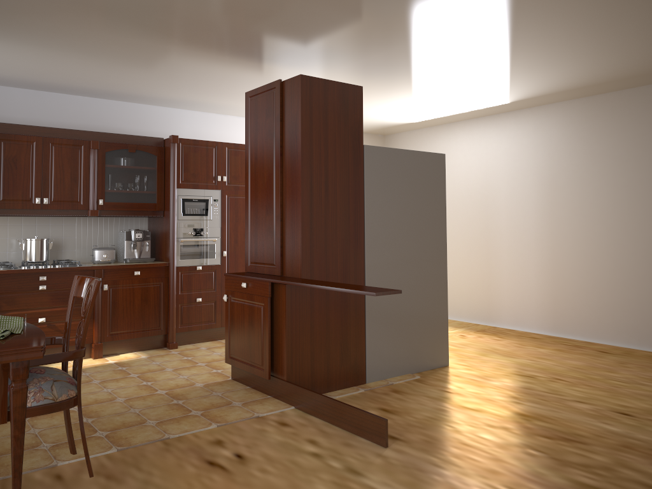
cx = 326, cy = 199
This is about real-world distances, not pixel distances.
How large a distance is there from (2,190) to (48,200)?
0.36 meters

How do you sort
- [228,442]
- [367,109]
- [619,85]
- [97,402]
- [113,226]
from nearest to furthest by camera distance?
1. [228,442]
2. [97,402]
3. [619,85]
4. [113,226]
5. [367,109]

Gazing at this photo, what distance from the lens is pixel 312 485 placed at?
2.51 metres

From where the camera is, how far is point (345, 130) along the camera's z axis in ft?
13.4

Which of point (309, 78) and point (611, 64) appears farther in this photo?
point (611, 64)

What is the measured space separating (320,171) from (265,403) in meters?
1.58

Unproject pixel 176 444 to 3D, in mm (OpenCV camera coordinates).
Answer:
(-793, 1302, 2988)

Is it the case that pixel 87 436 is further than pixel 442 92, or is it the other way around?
pixel 442 92

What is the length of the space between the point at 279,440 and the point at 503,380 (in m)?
1.96

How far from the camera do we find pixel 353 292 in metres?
3.06

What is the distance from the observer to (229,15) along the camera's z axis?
3.46 meters

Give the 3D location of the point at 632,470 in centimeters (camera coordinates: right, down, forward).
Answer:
(144, 127, 264)

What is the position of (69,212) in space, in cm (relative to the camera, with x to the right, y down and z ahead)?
(-228, 12, 501)

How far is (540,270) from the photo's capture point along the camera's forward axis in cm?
606

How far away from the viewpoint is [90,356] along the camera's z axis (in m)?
4.96

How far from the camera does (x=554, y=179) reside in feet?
19.5

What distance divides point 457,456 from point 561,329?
11.6ft

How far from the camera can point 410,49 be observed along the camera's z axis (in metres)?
4.16

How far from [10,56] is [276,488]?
3646mm

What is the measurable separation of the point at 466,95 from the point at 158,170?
312cm

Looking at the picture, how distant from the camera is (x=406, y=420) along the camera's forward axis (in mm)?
3339

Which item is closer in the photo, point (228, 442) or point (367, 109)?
point (228, 442)

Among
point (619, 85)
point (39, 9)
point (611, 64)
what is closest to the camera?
point (39, 9)
